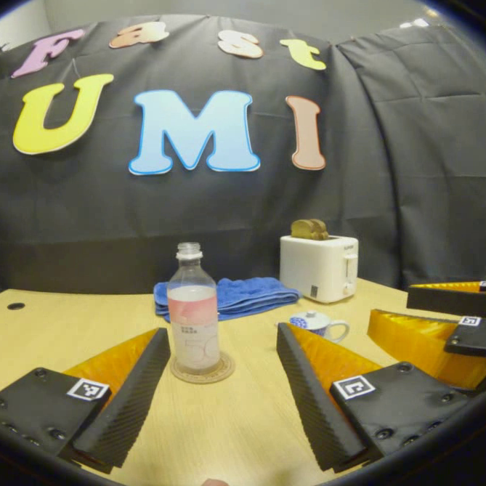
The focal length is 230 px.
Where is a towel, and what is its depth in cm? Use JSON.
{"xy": [250, 296], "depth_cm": 52.9}
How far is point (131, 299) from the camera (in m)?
0.582
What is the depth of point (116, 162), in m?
0.588
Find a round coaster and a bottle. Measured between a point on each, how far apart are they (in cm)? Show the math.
Round coaster: at (219, 374), depth: about 26.4 cm
Bottle: at (189, 288), depth: about 25.2 cm
Offset across the image: about 15.5 cm
Depth offset = 26.4 - 25.2 = 1.2 cm
Distance = sqrt(offset across the image^2 + depth offset^2) = sqrt(15.5^2 + 1.2^2) = 15.5 cm
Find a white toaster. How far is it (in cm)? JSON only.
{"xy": [319, 263], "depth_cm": 50.1}
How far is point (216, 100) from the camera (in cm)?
63.0
